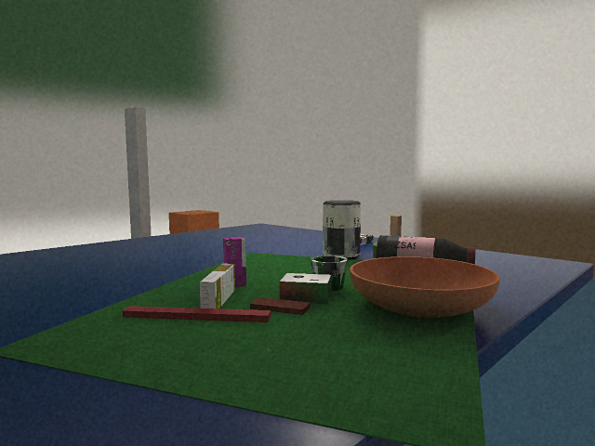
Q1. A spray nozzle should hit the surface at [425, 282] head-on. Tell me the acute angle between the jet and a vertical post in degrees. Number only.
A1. 36

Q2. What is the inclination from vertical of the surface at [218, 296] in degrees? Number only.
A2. 0

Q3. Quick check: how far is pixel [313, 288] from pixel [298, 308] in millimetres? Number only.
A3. 48

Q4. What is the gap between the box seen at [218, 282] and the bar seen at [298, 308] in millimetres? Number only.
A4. 38

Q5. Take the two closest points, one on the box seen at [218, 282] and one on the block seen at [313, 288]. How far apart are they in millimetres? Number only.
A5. 70

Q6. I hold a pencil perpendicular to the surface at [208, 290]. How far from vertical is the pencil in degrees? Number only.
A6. 90

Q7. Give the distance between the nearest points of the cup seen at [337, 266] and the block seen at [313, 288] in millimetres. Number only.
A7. 10

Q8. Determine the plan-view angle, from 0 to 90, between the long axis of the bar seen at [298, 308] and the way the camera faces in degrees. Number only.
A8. 69

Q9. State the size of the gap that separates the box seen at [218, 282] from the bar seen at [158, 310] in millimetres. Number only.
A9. 5

